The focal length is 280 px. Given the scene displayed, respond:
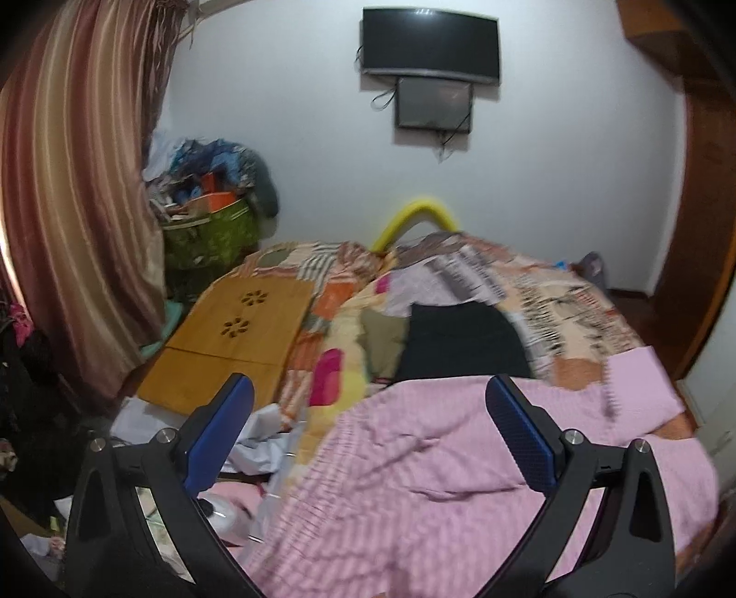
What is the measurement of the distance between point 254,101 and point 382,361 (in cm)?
163.6

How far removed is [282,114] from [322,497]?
1.70m

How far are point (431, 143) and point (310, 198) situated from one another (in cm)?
75.9

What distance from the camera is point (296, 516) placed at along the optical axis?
8.57 inches

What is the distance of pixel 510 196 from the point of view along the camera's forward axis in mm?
1421

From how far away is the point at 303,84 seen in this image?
1.21 metres

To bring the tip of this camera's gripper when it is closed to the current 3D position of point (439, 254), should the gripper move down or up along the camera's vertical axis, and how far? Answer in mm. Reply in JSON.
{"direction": "up", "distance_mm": 158}

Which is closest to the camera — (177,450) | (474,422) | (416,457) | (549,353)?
(177,450)

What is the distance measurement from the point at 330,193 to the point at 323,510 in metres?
1.56

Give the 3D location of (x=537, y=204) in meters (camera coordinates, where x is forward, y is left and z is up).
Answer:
(1.416, -1.015, 0.551)

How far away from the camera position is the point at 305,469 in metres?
0.29

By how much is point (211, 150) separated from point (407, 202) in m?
1.15

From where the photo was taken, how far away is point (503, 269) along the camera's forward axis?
762 millimetres

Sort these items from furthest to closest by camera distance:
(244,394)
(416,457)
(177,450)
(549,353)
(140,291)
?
(140,291), (549,353), (416,457), (244,394), (177,450)

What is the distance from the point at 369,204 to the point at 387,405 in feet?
4.47

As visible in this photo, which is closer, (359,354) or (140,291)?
(359,354)

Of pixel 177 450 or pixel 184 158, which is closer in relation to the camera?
pixel 177 450

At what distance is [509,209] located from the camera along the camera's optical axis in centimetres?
146.3

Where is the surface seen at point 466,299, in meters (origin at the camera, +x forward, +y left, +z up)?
(0.679, -0.244, -0.008)

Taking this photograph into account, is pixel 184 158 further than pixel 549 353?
Yes

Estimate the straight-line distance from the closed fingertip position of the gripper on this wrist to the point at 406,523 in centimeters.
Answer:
22.3

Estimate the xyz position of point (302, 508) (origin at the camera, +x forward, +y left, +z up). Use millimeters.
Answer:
(228, 69, -223)

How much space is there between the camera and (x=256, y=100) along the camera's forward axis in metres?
1.26

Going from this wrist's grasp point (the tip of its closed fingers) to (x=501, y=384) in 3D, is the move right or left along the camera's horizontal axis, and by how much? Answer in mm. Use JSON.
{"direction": "right", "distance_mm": 56}

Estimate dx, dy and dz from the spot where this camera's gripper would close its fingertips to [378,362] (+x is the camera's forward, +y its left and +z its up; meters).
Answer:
(0.345, -0.017, -0.079)

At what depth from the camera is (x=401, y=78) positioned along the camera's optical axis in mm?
1107

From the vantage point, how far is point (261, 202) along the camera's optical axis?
149.4 cm
